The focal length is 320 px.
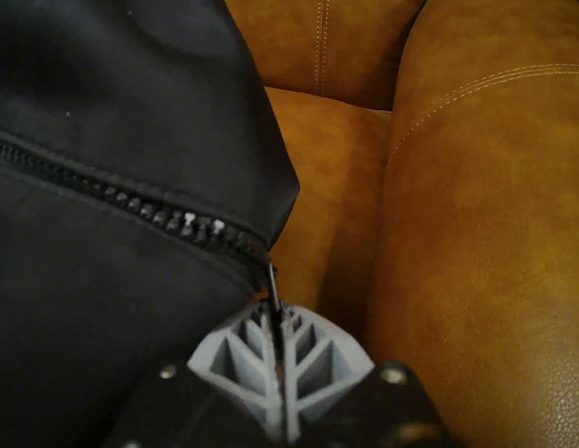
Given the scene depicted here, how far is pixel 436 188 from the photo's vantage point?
18.8 cm

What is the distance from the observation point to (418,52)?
1.035 ft

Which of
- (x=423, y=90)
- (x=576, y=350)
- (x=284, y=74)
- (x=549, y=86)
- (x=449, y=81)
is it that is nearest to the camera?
(x=576, y=350)

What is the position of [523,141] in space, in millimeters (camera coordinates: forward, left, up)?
(159, -128, 45)

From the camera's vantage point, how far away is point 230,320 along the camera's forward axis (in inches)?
4.00

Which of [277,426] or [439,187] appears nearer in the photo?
[277,426]

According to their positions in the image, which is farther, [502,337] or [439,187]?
[439,187]

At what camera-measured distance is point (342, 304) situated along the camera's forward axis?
0.810 ft

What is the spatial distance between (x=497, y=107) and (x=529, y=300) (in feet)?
0.418

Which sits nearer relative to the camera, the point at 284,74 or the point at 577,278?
the point at 577,278

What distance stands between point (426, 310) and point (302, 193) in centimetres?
18.0

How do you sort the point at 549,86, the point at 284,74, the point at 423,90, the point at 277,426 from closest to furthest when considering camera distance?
1. the point at 277,426
2. the point at 549,86
3. the point at 423,90
4. the point at 284,74

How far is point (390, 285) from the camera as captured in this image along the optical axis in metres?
0.186

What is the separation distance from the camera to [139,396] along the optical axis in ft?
0.225

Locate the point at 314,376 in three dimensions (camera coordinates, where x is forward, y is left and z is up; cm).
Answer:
(8.5, -0.7, -4.2)

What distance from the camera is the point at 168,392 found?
69 mm

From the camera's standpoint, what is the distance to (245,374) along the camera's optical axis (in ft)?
0.280

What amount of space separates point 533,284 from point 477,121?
11.4 cm

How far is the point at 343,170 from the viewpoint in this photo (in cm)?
32.3

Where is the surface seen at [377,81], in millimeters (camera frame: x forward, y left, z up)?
(440, -127, 204)

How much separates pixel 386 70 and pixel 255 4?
0.662 ft

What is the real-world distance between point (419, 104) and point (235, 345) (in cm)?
24.5

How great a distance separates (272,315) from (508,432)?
0.312 ft
